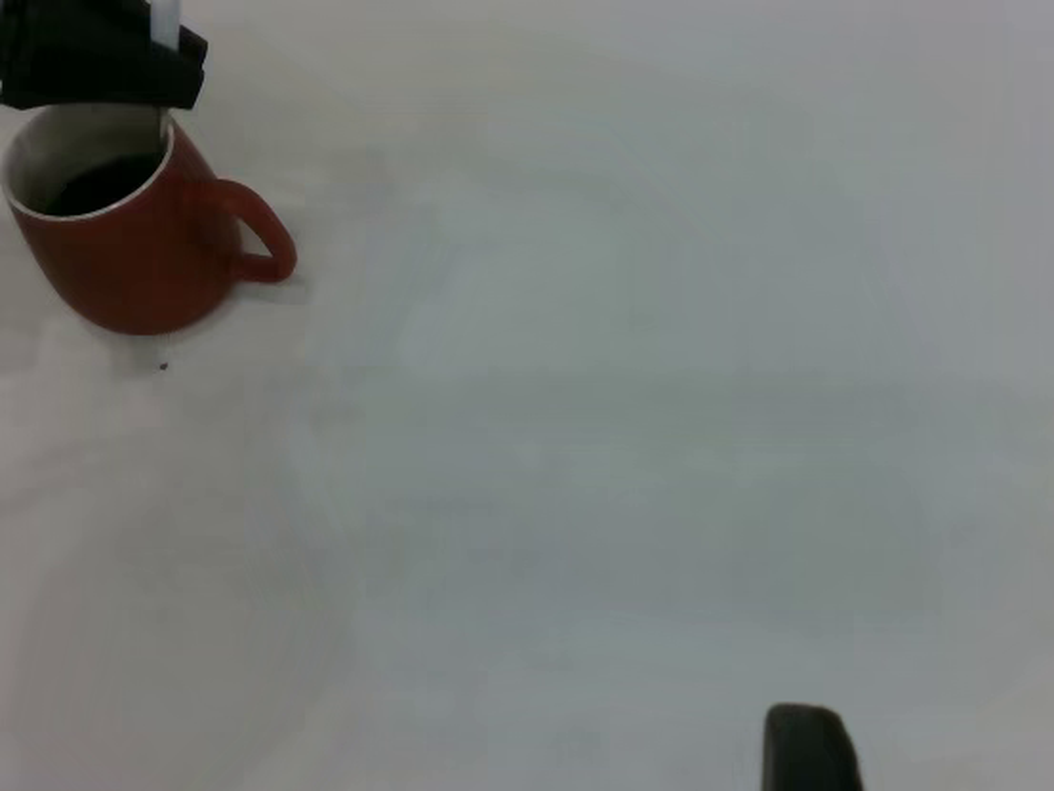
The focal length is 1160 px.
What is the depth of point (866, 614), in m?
0.50
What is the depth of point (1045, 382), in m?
0.55
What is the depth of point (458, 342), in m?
0.57
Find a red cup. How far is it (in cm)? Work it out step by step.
Location: (149, 262)
Edge pixels: (37, 258), (211, 171)
Apparent size = sqrt((211 - 37)^2 + (258 - 171)^2) = 195 px
Actual size: about 8.7 cm
Distance from the camera = focal length * actual size / apparent size = 1160 * 8.7 / 195 = 51.8 cm
